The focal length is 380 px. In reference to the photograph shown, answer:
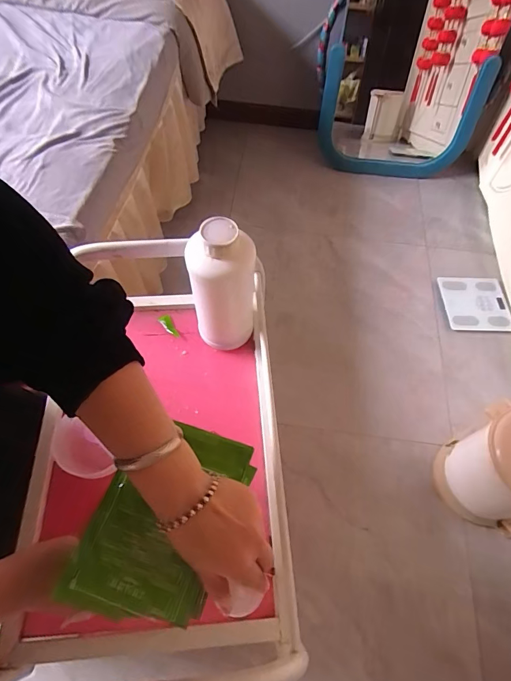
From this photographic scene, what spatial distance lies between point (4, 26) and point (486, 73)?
178.5cm

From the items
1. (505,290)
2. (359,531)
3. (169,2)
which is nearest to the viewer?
(359,531)

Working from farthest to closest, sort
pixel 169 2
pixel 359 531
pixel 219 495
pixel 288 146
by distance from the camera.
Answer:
pixel 288 146 → pixel 169 2 → pixel 359 531 → pixel 219 495

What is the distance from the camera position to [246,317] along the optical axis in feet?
1.81

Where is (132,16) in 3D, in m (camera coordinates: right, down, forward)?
(-0.385, -1.012, 1.201)

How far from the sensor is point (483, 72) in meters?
1.58

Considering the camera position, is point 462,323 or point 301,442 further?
point 462,323

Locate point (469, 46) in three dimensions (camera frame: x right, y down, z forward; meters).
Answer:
(1.025, -1.406, 1.840)

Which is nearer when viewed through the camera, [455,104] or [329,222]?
[329,222]

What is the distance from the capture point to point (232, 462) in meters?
0.40

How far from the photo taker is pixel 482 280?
5.078ft

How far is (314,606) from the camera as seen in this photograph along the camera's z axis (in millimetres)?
1047

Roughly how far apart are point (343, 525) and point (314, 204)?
1.32 metres

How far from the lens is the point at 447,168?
5.882 feet

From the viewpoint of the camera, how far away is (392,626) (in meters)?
1.05

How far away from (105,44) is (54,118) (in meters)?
0.37

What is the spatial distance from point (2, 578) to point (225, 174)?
5.788 feet

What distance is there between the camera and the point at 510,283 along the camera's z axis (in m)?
1.52

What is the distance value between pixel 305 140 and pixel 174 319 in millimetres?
1640

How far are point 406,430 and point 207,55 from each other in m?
1.64

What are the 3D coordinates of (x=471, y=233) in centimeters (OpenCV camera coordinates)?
(93.8, -46.7, 167.0)

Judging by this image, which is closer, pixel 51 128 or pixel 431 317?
pixel 51 128

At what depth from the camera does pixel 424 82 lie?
229.6cm
